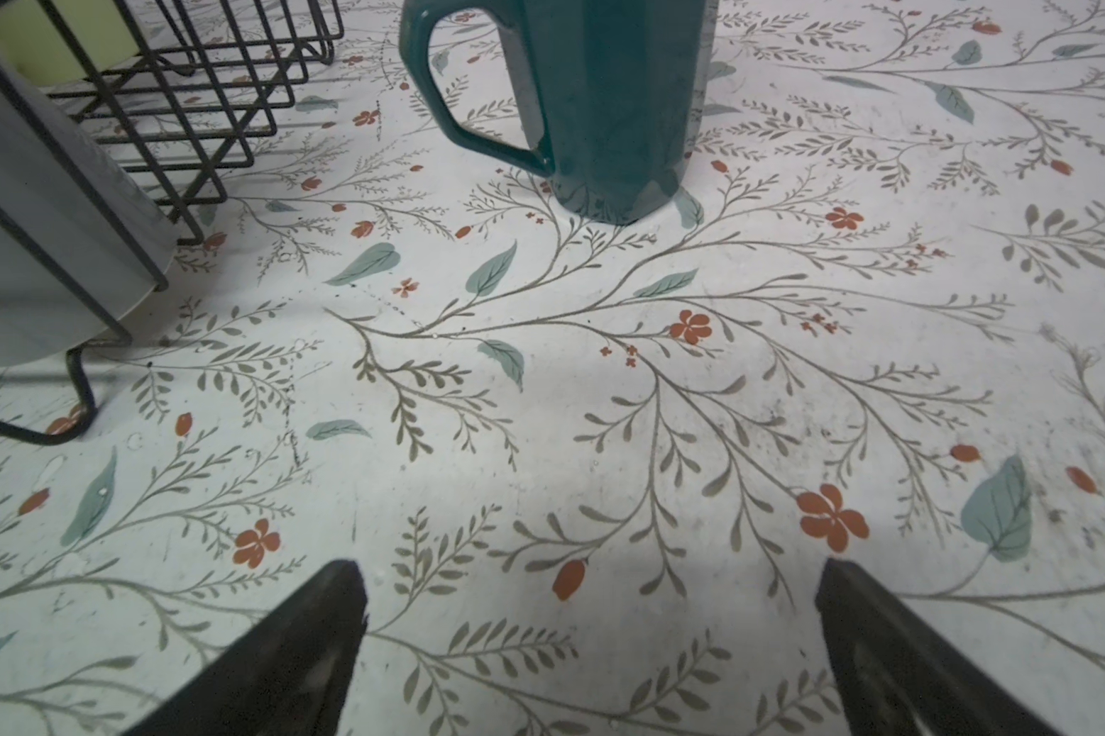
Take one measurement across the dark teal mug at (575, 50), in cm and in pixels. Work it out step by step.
Actual size ≈ 10.5 cm
Edges: (398, 25), (708, 69)
Size in pixels = √((708 - 398)² + (69 - 25)²) = 313 px
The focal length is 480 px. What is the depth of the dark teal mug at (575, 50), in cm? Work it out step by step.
Depth = focal length · actual size / size in pixels = 480 · 10.5 / 313 = 16.1 cm
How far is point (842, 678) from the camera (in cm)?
8.8
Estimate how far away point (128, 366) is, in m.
0.20
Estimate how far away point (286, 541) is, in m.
0.15
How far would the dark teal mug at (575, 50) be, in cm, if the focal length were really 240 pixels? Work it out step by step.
Depth = focal length · actual size / size in pixels = 240 · 10.5 / 313 = 8.1 cm
